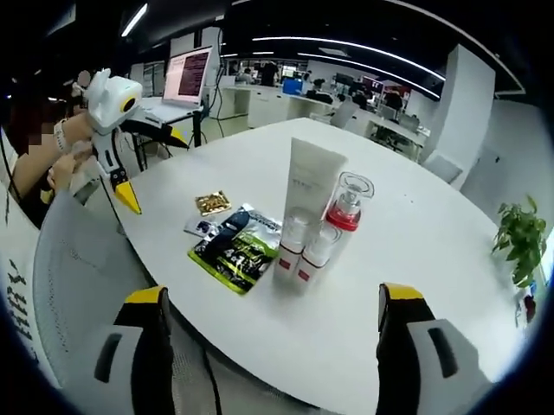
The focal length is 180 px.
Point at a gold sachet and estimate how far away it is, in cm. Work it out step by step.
Pixel: (212, 203)
Endpoints: (197, 207), (227, 199)
Size in the image = sqrt((227 - 197)^2 + (207 - 199)^2) = 31 px
True size ≈ 6.5 cm
Depth = focal length * true size / size in the image = 180 * 6.5 / 31 = 37.7 cm
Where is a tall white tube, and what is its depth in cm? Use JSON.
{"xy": [307, 192], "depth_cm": 19.4}
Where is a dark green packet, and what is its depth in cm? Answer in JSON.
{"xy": [234, 251], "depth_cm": 28.4}
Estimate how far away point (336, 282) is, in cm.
26.1
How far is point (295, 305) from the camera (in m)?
0.228
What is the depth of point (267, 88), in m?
2.738
